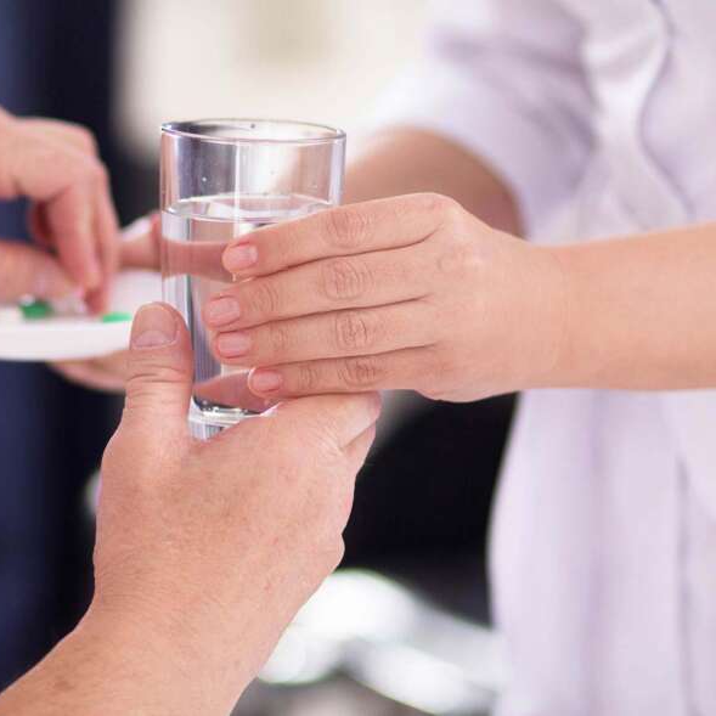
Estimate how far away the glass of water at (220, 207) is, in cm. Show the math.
Edges: (216, 118), (216, 433)
Physical size ≈ 12.1 cm
Apparent size = 433 - 118 = 315 px
Focal length ≈ 2300 px
Distance = focal length · physical size / apparent size = 2300 · 12.1 / 315 = 88.3 cm
